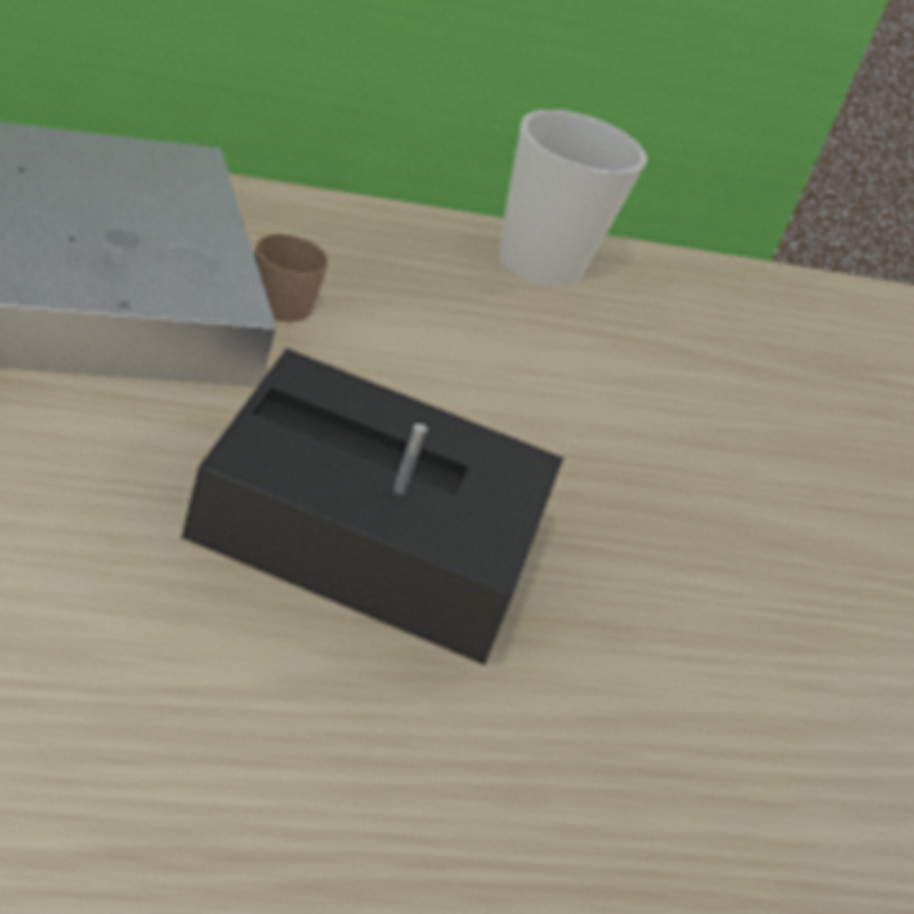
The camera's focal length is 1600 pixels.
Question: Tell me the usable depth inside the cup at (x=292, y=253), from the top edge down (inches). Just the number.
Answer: 1.3

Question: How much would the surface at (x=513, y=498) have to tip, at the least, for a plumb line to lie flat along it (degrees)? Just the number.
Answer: 90

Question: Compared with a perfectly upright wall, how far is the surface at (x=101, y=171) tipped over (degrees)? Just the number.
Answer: 90

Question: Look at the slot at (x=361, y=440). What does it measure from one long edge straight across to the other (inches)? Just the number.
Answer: 1.1

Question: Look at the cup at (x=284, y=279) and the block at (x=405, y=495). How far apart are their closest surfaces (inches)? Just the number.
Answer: 3.9

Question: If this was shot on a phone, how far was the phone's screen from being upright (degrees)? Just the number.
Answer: 35

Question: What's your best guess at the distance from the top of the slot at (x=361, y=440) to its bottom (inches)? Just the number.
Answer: 0.3

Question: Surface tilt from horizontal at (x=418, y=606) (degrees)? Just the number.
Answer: 90

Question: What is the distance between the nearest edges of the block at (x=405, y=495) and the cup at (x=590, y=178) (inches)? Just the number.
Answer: 10.2

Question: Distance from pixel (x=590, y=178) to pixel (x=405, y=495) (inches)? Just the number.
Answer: 13.7

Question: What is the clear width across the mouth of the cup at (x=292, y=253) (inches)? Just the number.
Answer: 1.8

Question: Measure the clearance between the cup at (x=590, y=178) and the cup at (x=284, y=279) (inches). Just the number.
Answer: 6.6

